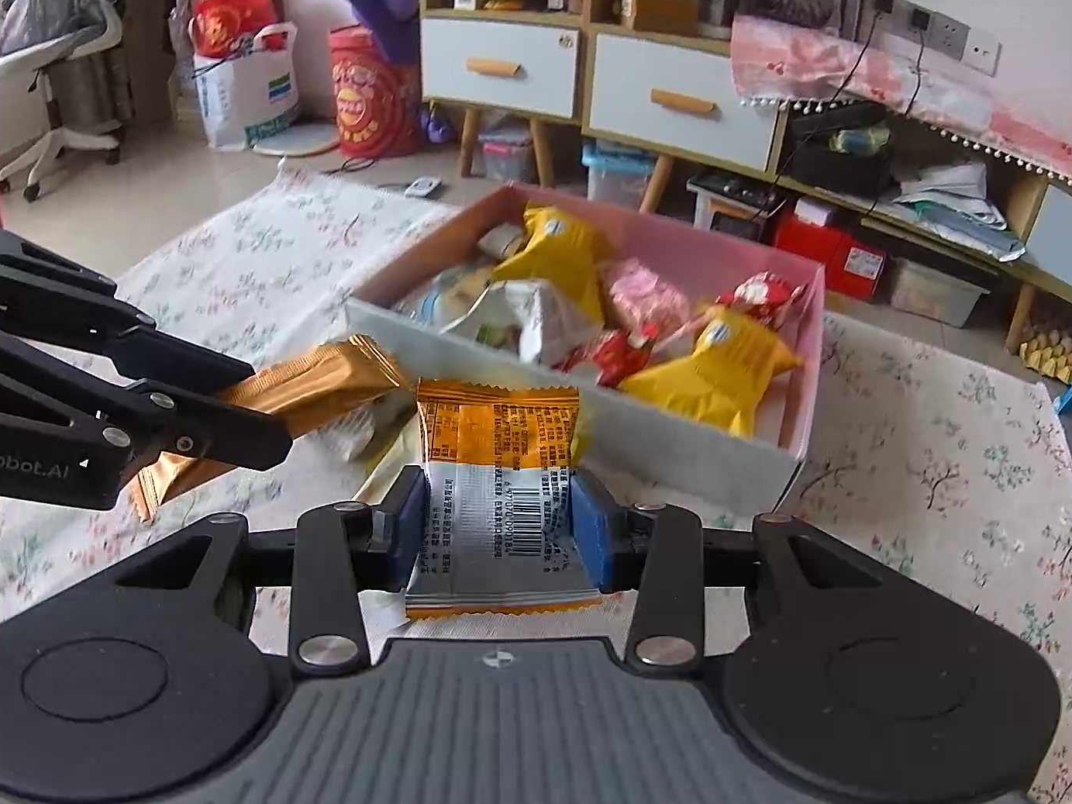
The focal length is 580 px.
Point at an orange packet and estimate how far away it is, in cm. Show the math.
Pixel: (470, 424)
Edge pixels: (420, 420), (573, 430)
Size in pixels = √((573 − 420)² + (430 − 420)²) = 153 px
True size ≈ 4.0 cm
Distance from the camera = focal length × true size / size in pixels = 580 × 4.0 / 153 = 15.2 cm
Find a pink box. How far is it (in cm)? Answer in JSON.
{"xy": [741, 476], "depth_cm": 24.0}
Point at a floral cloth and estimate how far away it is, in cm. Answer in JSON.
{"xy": [939, 462], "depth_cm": 27.4}
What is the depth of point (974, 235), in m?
0.766
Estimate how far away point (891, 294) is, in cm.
96.3
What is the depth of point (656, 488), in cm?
26.7
